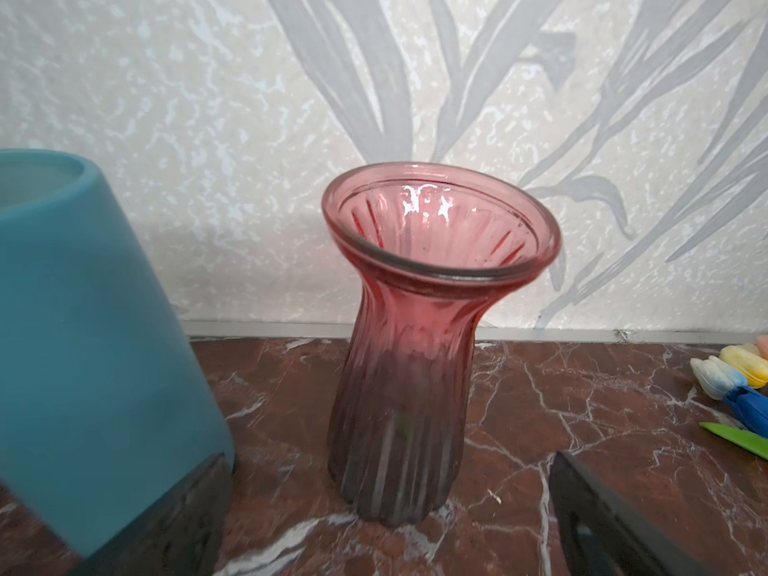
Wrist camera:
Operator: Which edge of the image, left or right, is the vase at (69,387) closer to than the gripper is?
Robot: left
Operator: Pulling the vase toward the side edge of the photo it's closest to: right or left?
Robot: left
